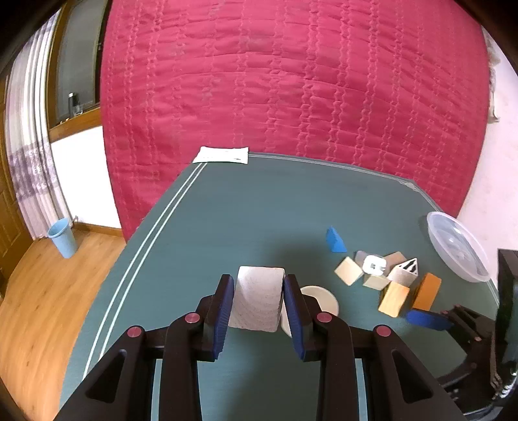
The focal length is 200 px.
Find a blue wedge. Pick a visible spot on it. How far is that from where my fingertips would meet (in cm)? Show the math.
Where the fingertips would meet: pixel (260, 279), depth ≈ 13.1 cm
Blue wedge: pixel (335, 240), depth ≈ 26.3 cm
Forward = object depth - fingertip depth = 26.3 - 13.1 = 13.2 cm
Right of the fingertips ≈ 10.5 cm
Down from the fingertips ≈ -1.6 cm
Straight-line distance = sqrt(forward^2 + right^2 + down^2) = sqrt(13.2^2 + 10.5^2 + (-1.6)^2) = 16.9 cm
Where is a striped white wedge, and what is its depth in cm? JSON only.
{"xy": [407, 269], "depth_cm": 21.3}
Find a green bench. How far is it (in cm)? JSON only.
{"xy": [246, 220], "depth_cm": 32.1}
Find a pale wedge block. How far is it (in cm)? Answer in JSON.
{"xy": [257, 296], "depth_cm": 11.2}
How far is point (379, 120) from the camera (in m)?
0.502
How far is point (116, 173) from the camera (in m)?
0.633
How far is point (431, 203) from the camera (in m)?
0.465
